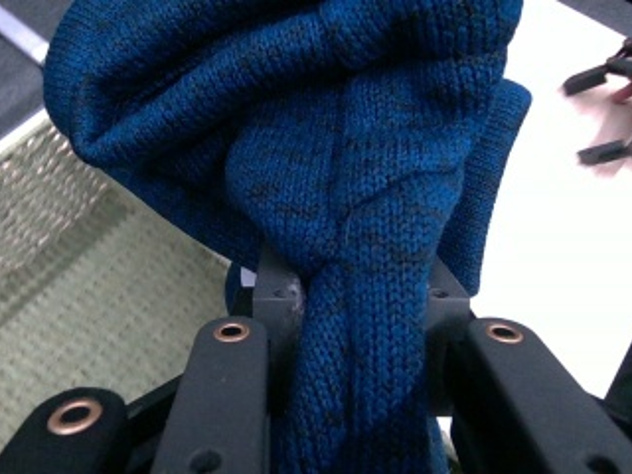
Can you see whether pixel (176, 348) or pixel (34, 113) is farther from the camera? pixel (34, 113)
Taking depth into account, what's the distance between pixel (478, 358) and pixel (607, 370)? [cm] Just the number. 40.8
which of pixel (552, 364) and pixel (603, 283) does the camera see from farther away pixel (603, 283)
